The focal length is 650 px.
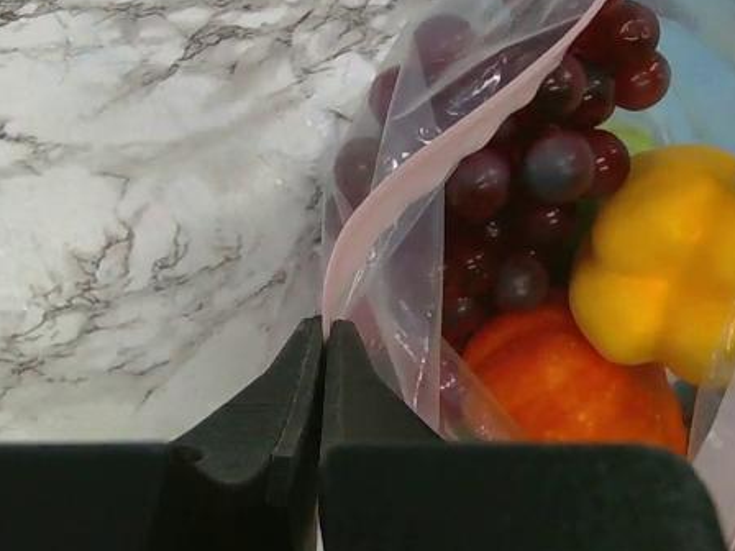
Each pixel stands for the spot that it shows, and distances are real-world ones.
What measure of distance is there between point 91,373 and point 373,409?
0.870 feet

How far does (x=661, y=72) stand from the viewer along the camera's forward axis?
18.7 cm

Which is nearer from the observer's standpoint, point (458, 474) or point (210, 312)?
point (458, 474)

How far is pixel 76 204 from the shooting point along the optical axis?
0.318 meters

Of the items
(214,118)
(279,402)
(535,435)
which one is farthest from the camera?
(214,118)

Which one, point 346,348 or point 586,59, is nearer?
point 346,348

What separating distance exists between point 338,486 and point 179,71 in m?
0.342

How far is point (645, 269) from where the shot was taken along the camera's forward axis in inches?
6.93

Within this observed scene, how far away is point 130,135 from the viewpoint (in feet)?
1.076

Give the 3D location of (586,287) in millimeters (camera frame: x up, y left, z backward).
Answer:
(-3, -64, -187)

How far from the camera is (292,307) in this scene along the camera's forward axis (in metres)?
0.351

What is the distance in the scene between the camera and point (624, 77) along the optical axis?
187 mm

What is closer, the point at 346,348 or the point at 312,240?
the point at 346,348

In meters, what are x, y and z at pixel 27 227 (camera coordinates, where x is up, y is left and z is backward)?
(0.024, 0.167, -0.310)

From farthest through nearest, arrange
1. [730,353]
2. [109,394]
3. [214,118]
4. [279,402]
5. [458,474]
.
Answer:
[214,118] > [109,394] > [730,353] > [279,402] > [458,474]

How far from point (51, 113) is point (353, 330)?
25.6cm

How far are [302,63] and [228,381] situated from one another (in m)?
0.181

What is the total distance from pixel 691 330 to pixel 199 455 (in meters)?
0.147

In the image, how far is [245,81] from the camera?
0.349 meters

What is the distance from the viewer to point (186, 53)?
339 mm

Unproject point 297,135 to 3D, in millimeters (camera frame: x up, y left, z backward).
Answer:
(79, 39, -357)

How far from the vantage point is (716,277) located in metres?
0.170

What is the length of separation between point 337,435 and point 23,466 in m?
0.052
